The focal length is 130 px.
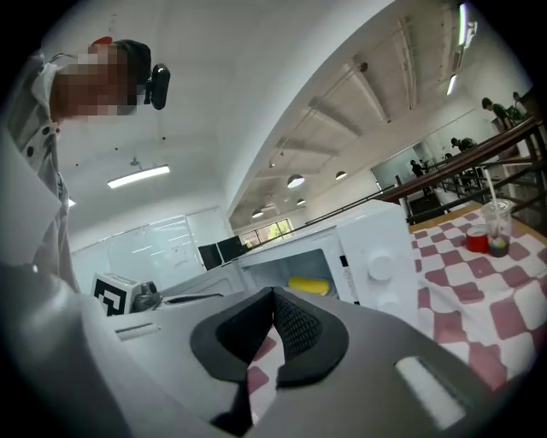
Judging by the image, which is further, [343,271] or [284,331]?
[343,271]

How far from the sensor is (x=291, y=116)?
113.5cm

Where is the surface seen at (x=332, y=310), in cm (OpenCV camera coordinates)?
(3.4, 5.1, 6.2)

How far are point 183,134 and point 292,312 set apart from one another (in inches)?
120.03

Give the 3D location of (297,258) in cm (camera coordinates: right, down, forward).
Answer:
(10.2, 16.7, 56.8)

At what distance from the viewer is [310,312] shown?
0.210 feet

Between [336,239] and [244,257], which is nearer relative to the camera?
[336,239]

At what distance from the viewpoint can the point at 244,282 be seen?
0.389 meters

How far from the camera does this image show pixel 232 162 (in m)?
2.157

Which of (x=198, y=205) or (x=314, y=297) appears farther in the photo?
(x=198, y=205)

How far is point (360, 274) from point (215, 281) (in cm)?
35.8

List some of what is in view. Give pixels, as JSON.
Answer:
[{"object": "clear plastic cup", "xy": [492, 229]}]

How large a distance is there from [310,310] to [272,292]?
37 millimetres

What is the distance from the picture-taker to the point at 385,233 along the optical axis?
0.140m

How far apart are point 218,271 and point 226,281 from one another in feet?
0.136

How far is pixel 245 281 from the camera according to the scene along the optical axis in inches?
15.28

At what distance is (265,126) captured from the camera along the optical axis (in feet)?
4.329

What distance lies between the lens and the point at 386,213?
136 mm
